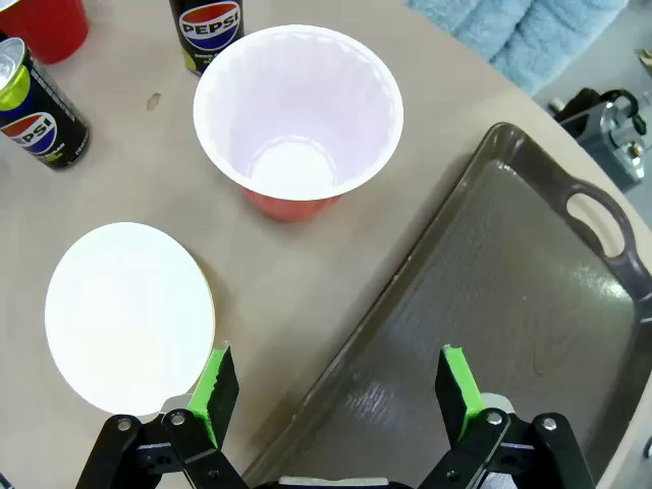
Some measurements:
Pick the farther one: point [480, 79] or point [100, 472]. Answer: point [480, 79]
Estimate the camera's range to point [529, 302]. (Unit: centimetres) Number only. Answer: 26.6
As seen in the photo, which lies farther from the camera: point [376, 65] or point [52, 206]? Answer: point [52, 206]
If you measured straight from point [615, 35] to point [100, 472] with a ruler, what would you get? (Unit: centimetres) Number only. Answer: 221.4
